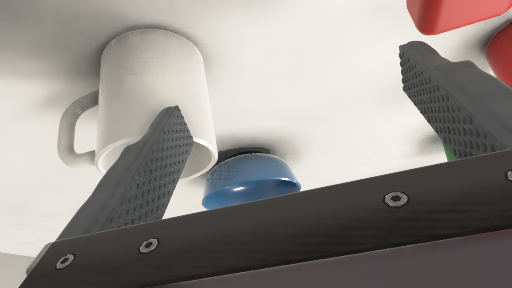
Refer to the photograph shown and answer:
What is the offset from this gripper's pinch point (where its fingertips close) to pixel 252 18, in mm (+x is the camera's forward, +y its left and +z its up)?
(71, 18, 65)

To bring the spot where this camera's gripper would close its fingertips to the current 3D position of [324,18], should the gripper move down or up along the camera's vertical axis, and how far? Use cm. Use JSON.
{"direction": "up", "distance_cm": 6.9}

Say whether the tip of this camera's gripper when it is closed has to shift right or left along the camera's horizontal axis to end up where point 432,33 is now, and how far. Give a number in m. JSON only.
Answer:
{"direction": "right", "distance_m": 0.069}

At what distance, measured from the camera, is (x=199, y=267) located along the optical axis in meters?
0.07

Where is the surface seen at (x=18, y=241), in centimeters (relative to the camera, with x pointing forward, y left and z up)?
(61.4, 40.2, -16.5)

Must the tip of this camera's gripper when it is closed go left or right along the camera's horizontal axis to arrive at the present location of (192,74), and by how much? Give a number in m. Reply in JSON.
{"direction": "left", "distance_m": 0.059}

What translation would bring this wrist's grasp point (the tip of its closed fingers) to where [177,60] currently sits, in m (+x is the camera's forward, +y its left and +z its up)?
(0.055, 0.068, 0.032)

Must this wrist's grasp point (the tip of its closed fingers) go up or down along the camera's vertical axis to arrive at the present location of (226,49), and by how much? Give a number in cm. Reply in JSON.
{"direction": "up", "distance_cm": 4.9}

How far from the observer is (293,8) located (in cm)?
25.2

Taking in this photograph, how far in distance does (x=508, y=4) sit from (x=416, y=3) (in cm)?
4.0

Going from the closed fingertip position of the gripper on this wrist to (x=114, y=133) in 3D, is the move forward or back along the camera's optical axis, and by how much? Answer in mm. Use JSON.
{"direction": "forward", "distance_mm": 26}

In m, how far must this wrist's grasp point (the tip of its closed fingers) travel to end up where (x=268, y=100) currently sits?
0.17

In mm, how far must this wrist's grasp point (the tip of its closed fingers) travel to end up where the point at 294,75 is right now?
145

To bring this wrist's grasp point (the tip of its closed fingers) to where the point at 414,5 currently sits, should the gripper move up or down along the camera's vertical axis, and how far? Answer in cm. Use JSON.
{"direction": "up", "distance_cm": 4.2}

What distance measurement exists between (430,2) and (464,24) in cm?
2.7

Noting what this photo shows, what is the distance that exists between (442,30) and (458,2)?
0.056ft

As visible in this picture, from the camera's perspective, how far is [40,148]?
36.1cm

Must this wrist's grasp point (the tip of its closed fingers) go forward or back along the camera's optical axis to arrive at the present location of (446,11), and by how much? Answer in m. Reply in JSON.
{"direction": "back", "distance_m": 0.023}

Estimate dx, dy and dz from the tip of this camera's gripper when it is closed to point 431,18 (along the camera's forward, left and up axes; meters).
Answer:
(-0.018, -0.064, 0.034)

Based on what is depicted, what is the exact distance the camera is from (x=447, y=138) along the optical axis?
126 mm
